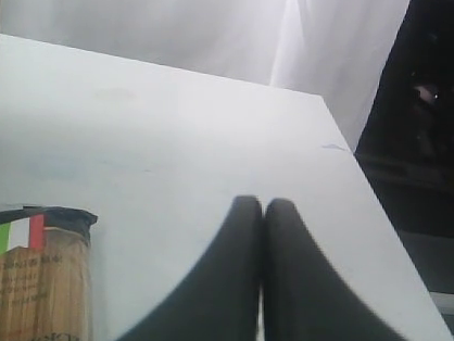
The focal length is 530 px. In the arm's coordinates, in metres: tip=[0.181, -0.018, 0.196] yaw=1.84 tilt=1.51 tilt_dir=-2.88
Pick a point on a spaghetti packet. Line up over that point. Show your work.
Spaghetti packet: at (9, 301)
Where the gripper would land: below the image
Error right in the image ~ -0.110 m
Error up in the image ~ 0.139 m
Image right, in the arm's axes = (cos(yaw), sin(yaw)) = (cos(1.84), sin(1.84)) = (-0.266, 0.964)
Image up, in the arm's axes = (-sin(yaw), cos(yaw)) = (-0.964, -0.266)
Move = error right * image right + error up * image up = -0.110 * (-0.266, 0.964) + 0.139 * (-0.964, -0.266) = (-0.105, -0.143) m
Target = tip + move = (0.181, -0.018) + (-0.105, -0.143) = (0.076, -0.161) m
Length of the move = sqrt((-0.105)**2 + (-0.143)**2) = 0.177 m
Lined up to begin with (within 0.02 m)? 0.177 >= 0.02, so no
